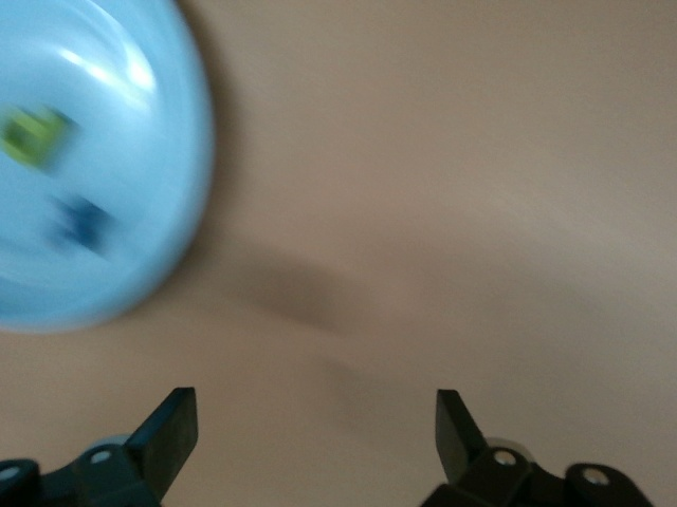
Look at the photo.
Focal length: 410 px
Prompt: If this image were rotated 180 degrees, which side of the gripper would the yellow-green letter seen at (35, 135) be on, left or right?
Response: right

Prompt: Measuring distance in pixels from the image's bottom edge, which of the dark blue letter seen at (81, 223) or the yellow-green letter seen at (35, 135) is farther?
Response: the yellow-green letter

